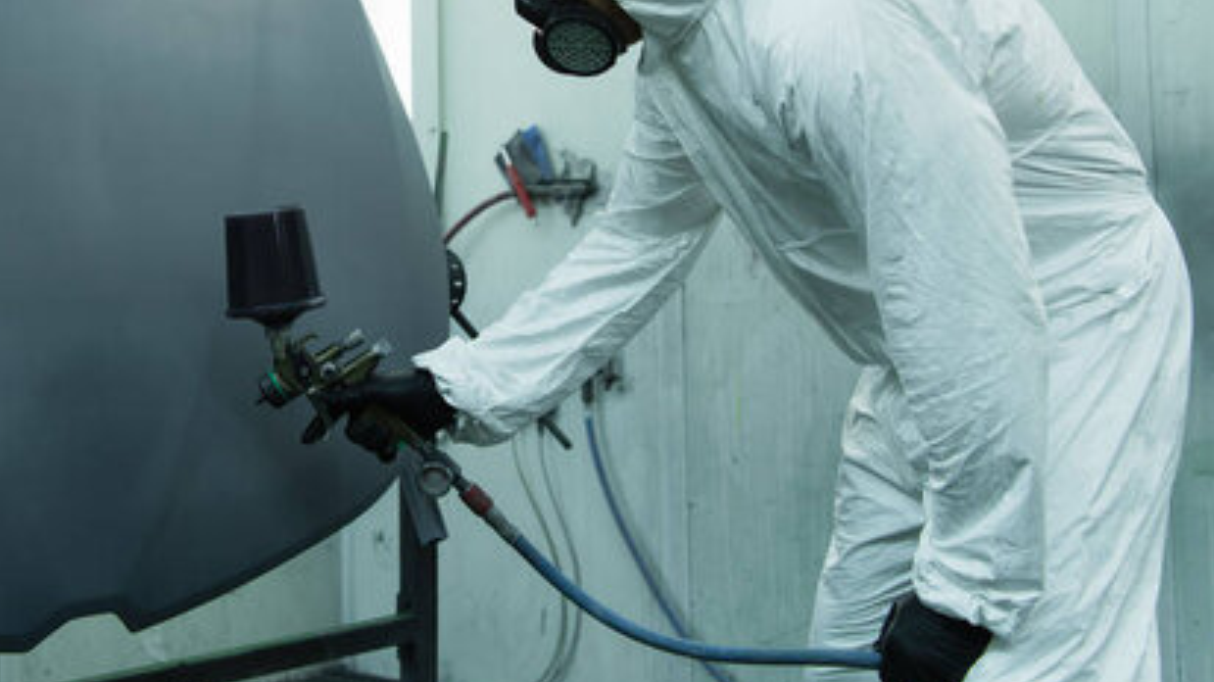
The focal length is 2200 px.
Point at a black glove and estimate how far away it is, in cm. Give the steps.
Location: (395, 404)
Edge pixels: (330, 413), (451, 407)
Size in the image = √((451 - 330)² + (413 - 407)²) = 121 px
Physical size ≈ 11.3 cm
Distance = focal length · physical size / size in the image = 2200 · 11.3 / 121 = 205.5 cm
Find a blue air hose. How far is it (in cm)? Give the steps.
Location: (621, 621)
Edge pixels: (415, 445), (874, 668)
Size in the image = √((874 - 415)² + (668 - 445)²) = 510 px
Physical size ≈ 45.0 cm
Distance = focal length · physical size / size in the image = 2200 · 45.0 / 510 = 194.1 cm
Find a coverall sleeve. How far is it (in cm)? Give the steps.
Location: (945, 295)
Edge pixels: (880, 1), (1015, 624)
Size in the image = √((1015 - 880)² + (624 - 1)²) = 637 px
Physical size ≈ 50.9 cm
Distance = focal length · physical size / size in the image = 2200 · 50.9 / 637 = 175.8 cm
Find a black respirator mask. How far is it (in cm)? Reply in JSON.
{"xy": [562, 22], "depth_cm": 199.8}
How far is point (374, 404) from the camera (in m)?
2.040
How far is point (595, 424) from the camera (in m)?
2.997
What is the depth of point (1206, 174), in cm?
247.4
